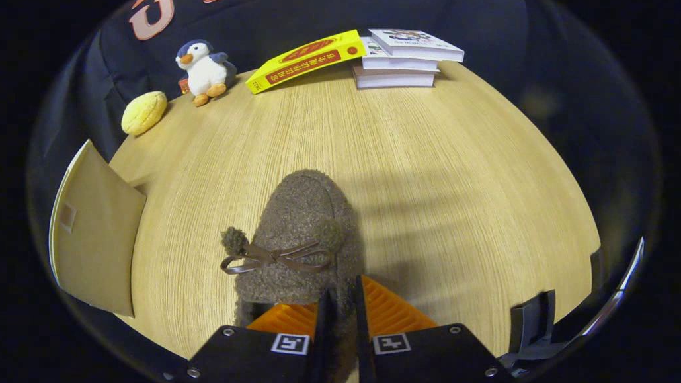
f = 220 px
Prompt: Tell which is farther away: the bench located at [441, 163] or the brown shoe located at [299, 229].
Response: The farther one is the bench.

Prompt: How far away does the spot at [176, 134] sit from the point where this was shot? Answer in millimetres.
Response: Roughly 372 mm from the viewpoint.

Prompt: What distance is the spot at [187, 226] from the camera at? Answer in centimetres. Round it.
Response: Around 23 cm.

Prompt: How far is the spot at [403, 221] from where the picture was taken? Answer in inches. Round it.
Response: 8 in.

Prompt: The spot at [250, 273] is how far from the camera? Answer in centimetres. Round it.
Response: Depth: 12 cm.

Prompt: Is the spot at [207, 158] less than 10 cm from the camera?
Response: No

